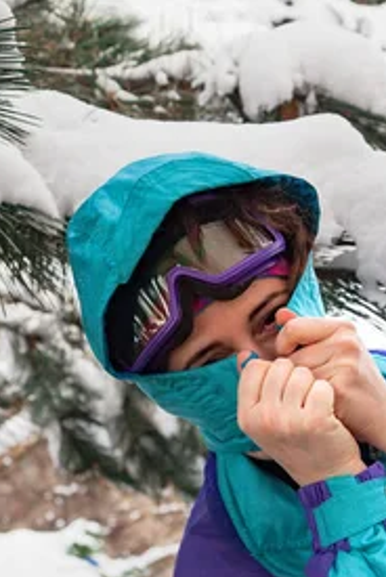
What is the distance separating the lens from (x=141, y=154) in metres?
1.20

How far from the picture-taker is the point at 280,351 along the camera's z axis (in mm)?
931

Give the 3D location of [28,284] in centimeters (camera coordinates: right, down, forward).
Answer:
(-24, -1, 131)

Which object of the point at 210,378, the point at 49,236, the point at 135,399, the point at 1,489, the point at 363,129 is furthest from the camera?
the point at 1,489

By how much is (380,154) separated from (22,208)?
531mm

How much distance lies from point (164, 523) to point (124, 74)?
30.4 ft

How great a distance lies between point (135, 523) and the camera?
1038 centimetres

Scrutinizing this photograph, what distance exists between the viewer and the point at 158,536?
10.5 metres

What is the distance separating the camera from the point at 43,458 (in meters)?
10.0

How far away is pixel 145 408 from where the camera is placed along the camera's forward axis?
324 centimetres

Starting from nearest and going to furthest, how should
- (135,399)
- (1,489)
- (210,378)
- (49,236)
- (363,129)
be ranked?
1. (210,378)
2. (49,236)
3. (363,129)
4. (135,399)
5. (1,489)

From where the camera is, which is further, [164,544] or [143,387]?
[164,544]

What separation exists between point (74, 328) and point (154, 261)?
192cm

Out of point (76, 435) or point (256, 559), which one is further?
point (76, 435)

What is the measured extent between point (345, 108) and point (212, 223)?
1.86 feet

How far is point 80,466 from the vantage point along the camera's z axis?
3.30 meters

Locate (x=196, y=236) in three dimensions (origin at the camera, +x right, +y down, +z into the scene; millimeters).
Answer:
(4, -60, 1013)

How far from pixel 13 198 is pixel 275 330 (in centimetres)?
37

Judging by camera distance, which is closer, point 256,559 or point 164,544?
point 256,559

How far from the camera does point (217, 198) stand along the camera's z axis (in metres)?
1.04

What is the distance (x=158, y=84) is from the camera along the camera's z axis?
180cm

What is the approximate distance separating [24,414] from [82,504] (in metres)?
7.25

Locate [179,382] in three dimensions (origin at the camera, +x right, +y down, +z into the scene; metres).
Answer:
(-0.01, 0.11, 0.99)
